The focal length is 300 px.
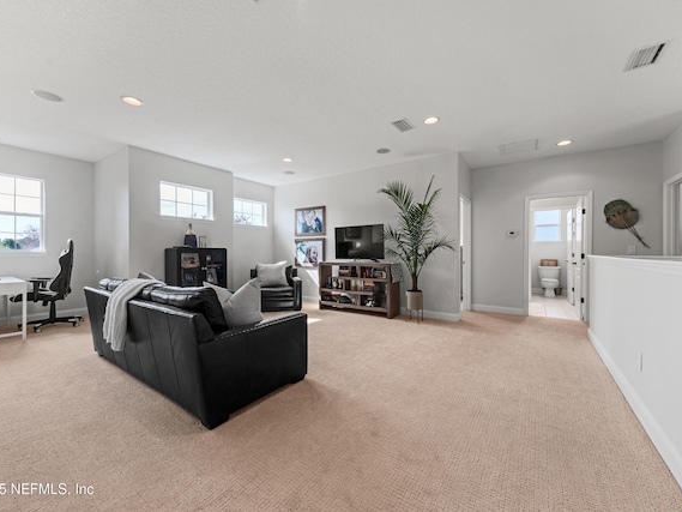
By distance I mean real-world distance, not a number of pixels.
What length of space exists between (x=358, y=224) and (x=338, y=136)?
2.03 m

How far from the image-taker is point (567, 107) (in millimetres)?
3121

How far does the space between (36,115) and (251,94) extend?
2607 millimetres

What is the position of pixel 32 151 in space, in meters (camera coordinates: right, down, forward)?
(-4.69, -1.59, 4.66)

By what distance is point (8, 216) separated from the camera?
178 inches

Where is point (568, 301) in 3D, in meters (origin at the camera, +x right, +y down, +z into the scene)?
(4.66, 0.93, 6.02)

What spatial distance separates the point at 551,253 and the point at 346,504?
25.4ft

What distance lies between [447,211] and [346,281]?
209 centimetres

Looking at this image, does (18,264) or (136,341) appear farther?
(18,264)

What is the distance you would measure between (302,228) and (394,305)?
107 inches

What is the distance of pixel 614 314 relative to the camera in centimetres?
263

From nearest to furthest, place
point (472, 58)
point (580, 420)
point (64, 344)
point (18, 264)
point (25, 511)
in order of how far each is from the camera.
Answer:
1. point (25, 511)
2. point (580, 420)
3. point (472, 58)
4. point (64, 344)
5. point (18, 264)

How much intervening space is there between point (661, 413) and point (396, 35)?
9.33 feet

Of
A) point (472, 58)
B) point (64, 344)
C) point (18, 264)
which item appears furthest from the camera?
point (18, 264)

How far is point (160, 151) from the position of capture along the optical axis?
467 centimetres

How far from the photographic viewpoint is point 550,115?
3319 millimetres

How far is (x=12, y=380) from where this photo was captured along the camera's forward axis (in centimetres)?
252

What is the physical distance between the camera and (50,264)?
191 inches

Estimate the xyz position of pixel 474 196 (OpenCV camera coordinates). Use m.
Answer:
(2.48, -1.11, 5.51)

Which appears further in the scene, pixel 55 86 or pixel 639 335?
pixel 55 86

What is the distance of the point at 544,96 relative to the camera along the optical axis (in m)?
2.91

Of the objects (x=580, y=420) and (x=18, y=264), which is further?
(x=18, y=264)

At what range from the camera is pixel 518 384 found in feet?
7.90
